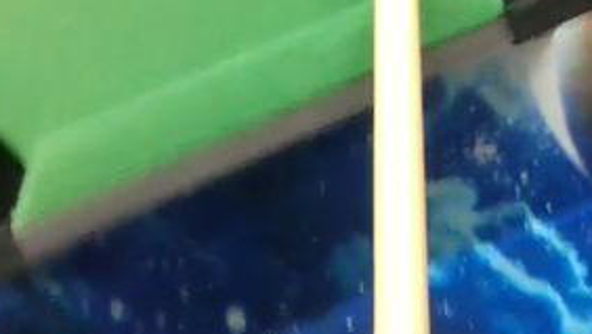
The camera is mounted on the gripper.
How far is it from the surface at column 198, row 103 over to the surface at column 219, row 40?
23 mm.
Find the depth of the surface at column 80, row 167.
280 mm.
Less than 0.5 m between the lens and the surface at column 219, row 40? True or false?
True.
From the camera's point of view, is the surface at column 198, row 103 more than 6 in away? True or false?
True.
